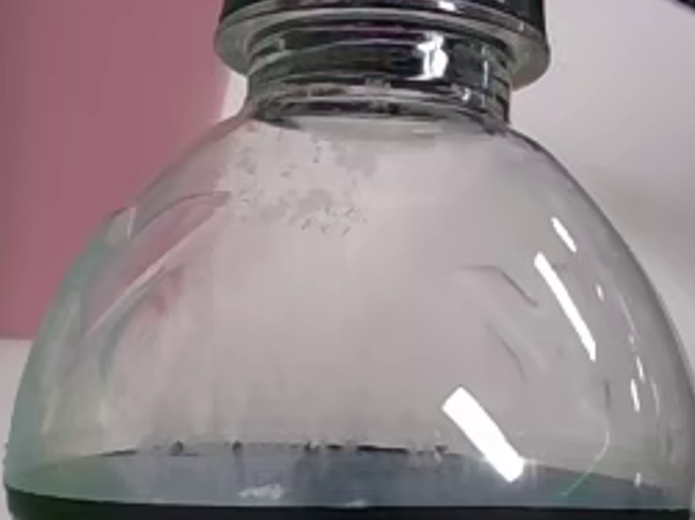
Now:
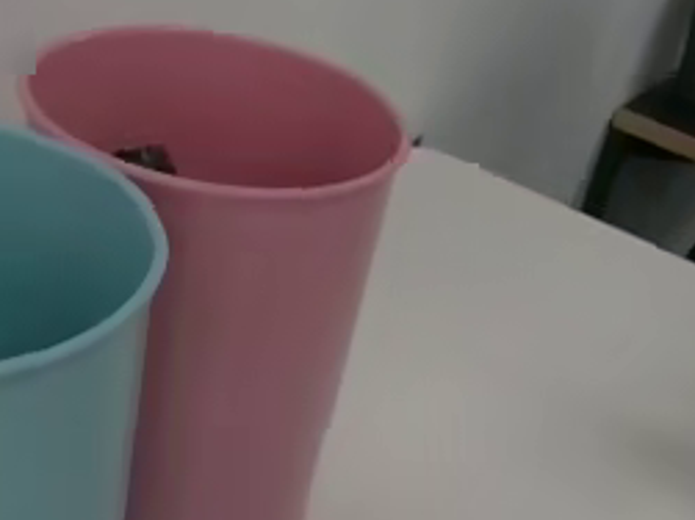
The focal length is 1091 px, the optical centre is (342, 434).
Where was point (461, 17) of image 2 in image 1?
out of view
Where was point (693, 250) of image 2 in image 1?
hidden
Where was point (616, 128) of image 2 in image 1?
out of view
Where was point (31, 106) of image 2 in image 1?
out of view
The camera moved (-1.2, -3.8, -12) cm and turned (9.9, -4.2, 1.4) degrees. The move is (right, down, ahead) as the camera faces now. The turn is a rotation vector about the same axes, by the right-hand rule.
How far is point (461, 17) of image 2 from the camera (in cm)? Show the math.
In image 1: out of view, so can't triangulate
Estimated depth ≈ 97.2 cm
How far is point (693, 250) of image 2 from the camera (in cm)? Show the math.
In image 1: hidden, so can't triangulate
Estimated depth ≈ 275.4 cm
